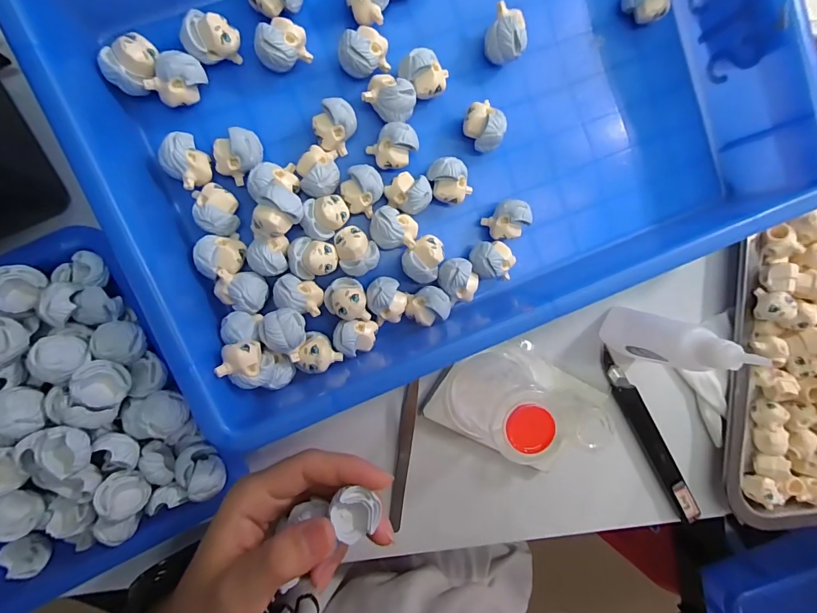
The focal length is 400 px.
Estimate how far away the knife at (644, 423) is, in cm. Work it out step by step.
Opposite edges: (603, 350), (693, 522)
Actual size parallel to the image plane ≈ 14.0 cm
Size in the image = √((693 − 603)² + (522 − 350)²) = 194 px
Depth = focal length × actual size ÷ size in the image = 400 × 14.0 ÷ 194 = 28.9 cm
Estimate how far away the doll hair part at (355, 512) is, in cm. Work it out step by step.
Opposite edges: (351, 485), (351, 545)
Actual size parallel to the image plane ≈ 2.8 cm
Size in the image = 545 − 485 = 60 px
Depth = focal length × actual size ÷ size in the image = 400 × 2.8 ÷ 60 = 18.7 cm
